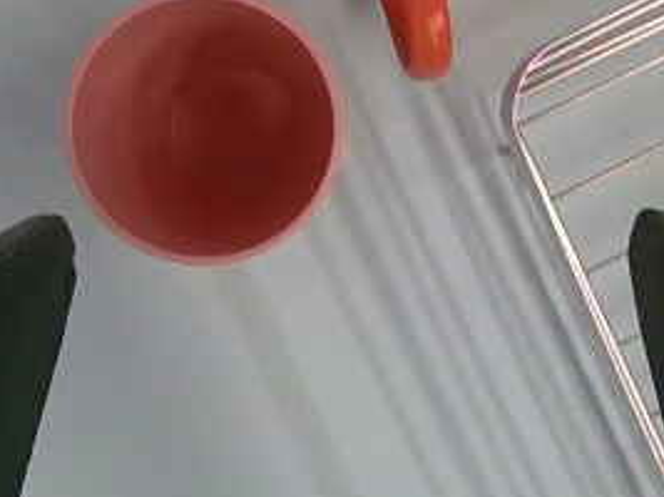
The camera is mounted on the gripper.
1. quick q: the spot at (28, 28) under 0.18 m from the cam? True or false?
false
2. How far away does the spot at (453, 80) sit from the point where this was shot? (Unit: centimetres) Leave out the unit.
37.4
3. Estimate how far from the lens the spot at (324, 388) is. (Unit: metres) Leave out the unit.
0.385
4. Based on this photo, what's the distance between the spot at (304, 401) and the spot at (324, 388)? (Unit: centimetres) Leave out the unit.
0.9
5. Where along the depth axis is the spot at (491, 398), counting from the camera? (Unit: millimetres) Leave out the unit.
386
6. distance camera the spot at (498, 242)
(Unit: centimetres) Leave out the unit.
38.0
